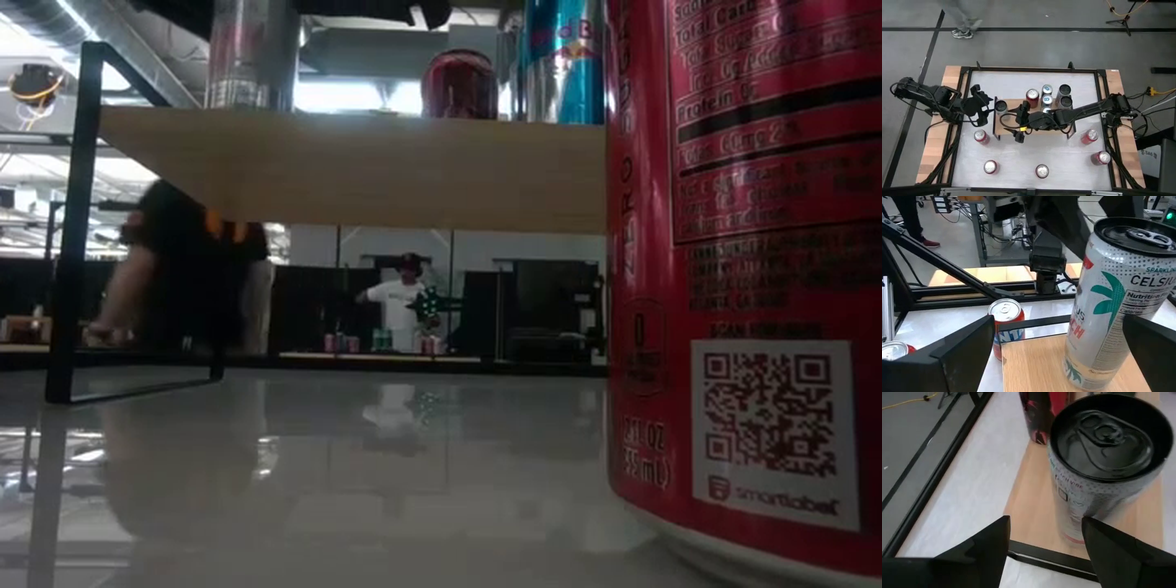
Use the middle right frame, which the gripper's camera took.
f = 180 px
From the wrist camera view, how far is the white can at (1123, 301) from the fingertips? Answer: 4.0cm
